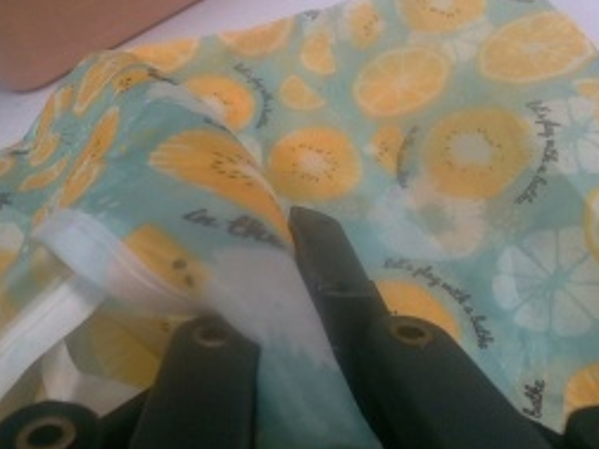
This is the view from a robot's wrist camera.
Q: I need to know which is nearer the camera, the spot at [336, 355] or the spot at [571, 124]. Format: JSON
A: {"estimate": "spot at [336, 355]"}
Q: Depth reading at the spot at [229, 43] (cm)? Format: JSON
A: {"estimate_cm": 29.6}
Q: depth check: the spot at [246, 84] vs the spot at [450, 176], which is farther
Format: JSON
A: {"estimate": "spot at [246, 84]"}
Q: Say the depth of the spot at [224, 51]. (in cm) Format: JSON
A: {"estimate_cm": 29.4}
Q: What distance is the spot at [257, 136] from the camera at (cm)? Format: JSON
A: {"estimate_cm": 27.0}
